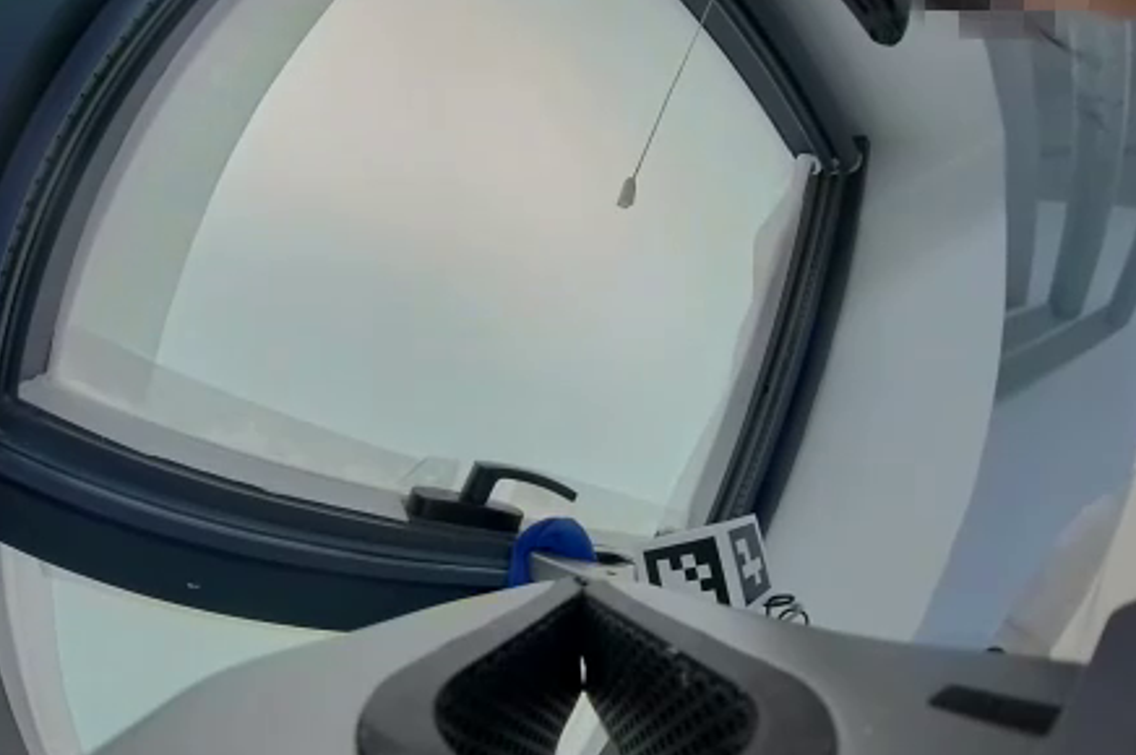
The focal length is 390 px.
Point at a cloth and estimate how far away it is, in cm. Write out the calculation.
Pixel: (553, 548)
Opposite edges: (512, 558), (587, 535)
Size in the image = √((587 - 512)² + (558 - 535)²) = 78 px
Physical size ≈ 7.2 cm
Depth = focal length × physical size / size in the image = 390 × 7.2 / 78 = 36.0 cm
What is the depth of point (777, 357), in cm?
57.8
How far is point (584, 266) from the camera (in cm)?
41.4
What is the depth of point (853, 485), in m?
0.478
